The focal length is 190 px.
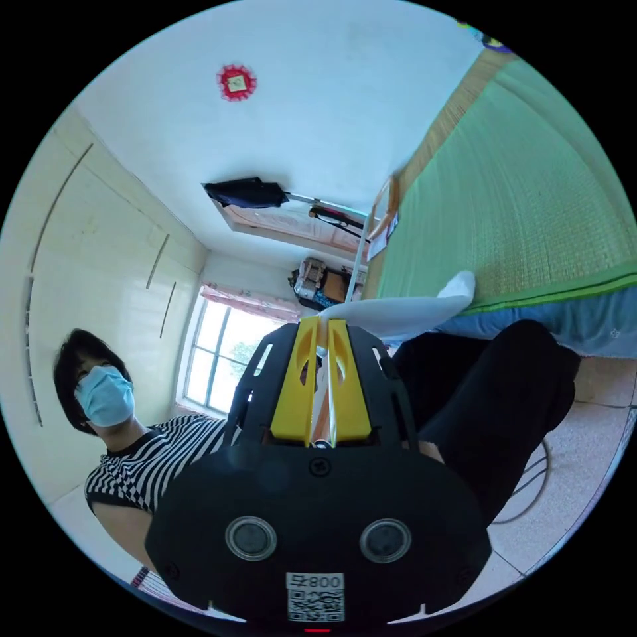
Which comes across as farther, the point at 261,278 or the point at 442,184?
the point at 261,278

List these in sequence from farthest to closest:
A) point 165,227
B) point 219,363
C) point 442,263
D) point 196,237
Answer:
point 219,363
point 196,237
point 165,227
point 442,263

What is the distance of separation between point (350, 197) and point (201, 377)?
4.859 meters

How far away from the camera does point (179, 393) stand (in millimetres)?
3793

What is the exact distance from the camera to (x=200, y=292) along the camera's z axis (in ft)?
12.268

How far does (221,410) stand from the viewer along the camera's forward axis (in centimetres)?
401.3

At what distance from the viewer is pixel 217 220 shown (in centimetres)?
247.6

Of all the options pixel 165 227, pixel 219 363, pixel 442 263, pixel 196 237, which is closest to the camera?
pixel 442 263

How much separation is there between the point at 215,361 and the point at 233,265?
7.585 feet

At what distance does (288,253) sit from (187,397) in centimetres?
444.4

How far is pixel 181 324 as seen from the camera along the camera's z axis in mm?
3590

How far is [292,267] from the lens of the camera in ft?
12.502

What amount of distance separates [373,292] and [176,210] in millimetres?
3356

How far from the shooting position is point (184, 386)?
3.942m

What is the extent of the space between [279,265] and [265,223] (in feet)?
4.272

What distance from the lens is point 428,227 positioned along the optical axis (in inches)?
29.35

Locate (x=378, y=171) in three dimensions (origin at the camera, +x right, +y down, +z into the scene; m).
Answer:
(0.474, -1.283, 1.223)

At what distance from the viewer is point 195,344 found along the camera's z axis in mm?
3982

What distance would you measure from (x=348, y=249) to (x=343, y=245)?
147 millimetres

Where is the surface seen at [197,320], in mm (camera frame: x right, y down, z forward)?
(-3052, -67, 3965)

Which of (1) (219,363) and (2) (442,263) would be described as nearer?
(2) (442,263)

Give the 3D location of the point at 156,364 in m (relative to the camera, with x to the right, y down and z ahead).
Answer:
(-3.562, 0.880, 3.025)

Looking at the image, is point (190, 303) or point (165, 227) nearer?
point (165, 227)
